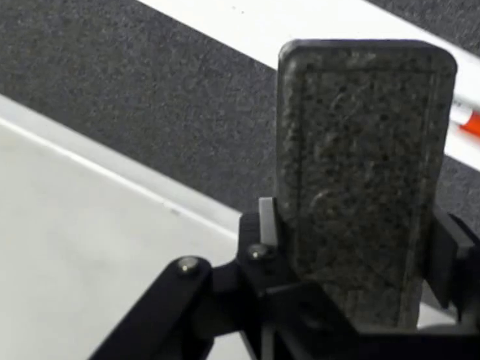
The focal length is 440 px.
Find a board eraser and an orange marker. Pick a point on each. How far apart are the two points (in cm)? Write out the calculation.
Board eraser: at (364, 89), depth: about 13.3 cm
Orange marker: at (477, 124), depth: about 41.8 cm
Offset in the image plane: about 17.5 cm
Depth offset = 41.8 - 13.3 = 28.5 cm
Total distance = sqrt(offset in the image plane^2 + depth offset^2) = sqrt(17.5^2 + 28.5^2) = 33.4 cm
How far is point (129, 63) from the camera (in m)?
1.644
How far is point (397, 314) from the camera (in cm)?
15.6
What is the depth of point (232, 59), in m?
1.466
